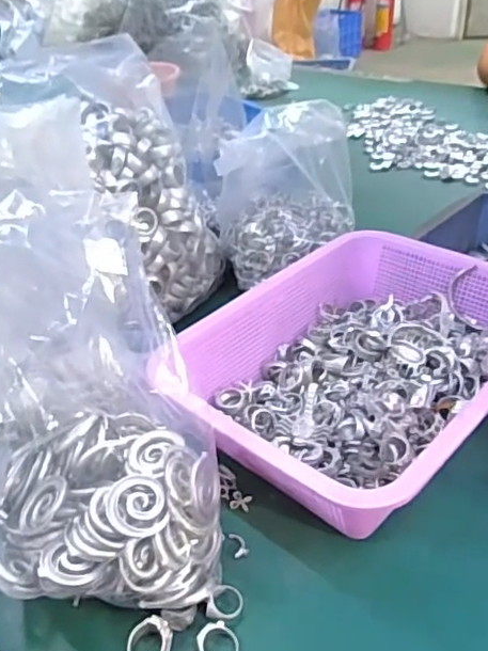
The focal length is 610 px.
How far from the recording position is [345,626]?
1.200 ft

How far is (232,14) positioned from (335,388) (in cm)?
115.5

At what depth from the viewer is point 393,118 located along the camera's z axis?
1071mm

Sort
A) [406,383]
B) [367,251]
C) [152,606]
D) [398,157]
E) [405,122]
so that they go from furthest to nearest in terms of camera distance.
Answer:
1. [405,122]
2. [398,157]
3. [367,251]
4. [406,383]
5. [152,606]

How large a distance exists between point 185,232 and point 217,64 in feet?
2.92

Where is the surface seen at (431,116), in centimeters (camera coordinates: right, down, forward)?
(32.5, -36.1, 107.4)

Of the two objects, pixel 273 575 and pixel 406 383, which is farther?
pixel 406 383

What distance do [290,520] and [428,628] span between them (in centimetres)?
11.3

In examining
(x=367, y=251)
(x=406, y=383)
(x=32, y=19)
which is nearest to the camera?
(x=406, y=383)

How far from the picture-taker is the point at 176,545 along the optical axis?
362mm

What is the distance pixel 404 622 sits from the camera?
0.36 meters

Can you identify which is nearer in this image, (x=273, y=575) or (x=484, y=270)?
(x=273, y=575)

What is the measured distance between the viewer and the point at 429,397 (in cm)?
47.4

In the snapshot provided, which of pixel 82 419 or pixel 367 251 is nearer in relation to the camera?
pixel 82 419

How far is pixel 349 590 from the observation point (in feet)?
1.26

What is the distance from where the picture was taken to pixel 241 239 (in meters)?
0.64

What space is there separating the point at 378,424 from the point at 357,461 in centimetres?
3.7

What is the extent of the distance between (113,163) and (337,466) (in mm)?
324

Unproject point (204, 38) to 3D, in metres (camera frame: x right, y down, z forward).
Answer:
(-0.083, -0.596, 1.282)

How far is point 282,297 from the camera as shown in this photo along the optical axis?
555 millimetres

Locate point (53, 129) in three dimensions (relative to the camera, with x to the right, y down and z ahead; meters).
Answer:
(-0.129, -0.133, 0.416)

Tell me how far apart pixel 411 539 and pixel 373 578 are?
0.131 feet

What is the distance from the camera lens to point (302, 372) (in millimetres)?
512
